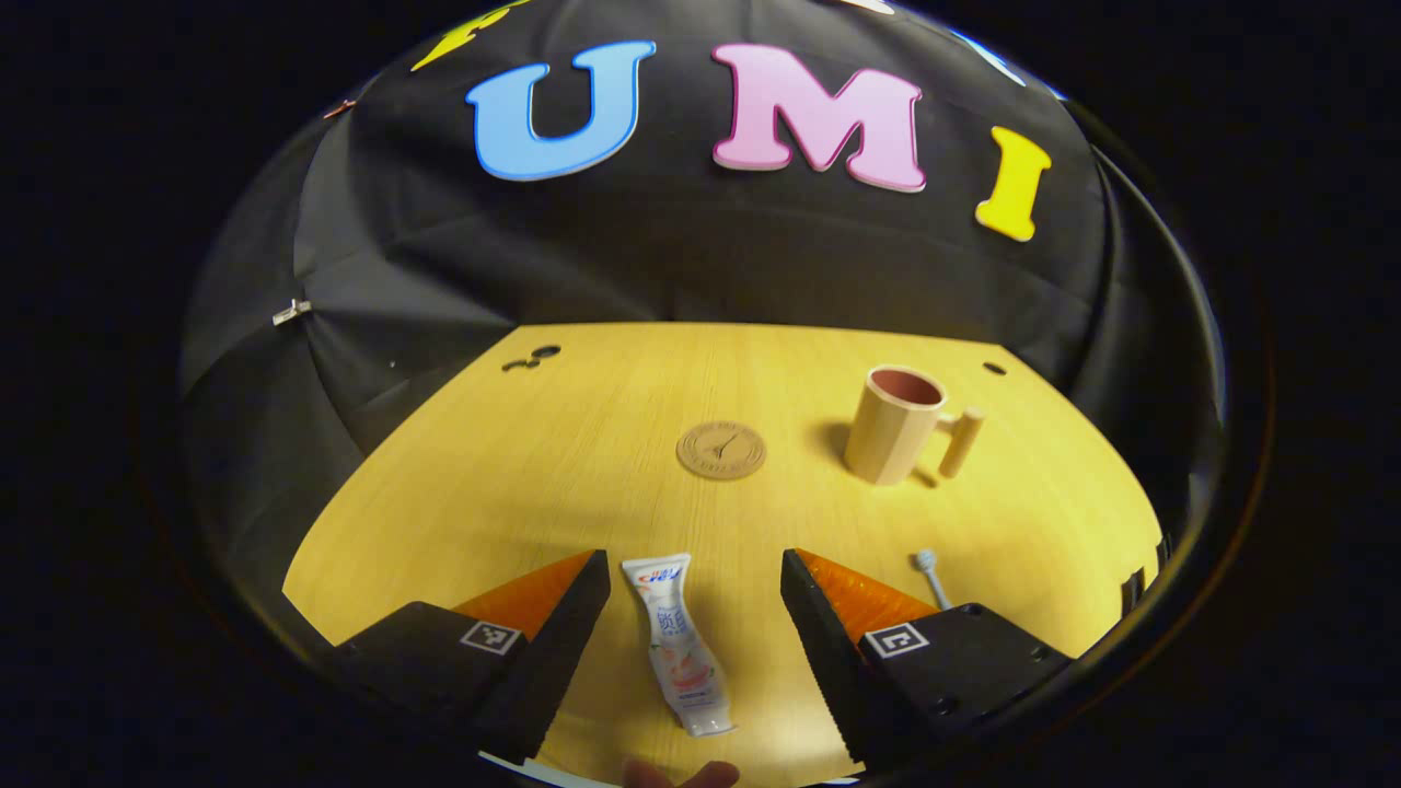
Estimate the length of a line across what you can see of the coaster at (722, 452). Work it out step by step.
Physical size ≈ 9.4 cm
Opposite edges: (676, 450), (765, 450)
Size in pixels = 765 − 676 = 89 px
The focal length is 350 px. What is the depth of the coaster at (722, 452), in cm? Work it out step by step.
Depth = focal length × physical size / size in pixels = 350 × 9.4 / 89 = 37.0 cm
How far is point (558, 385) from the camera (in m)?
0.485
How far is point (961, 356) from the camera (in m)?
0.569
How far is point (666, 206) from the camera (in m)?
0.479
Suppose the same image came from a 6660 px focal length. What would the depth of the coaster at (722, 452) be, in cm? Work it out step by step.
Depth = focal length × physical size / size in pixels = 6660 × 9.4 / 89 = 703.4 cm
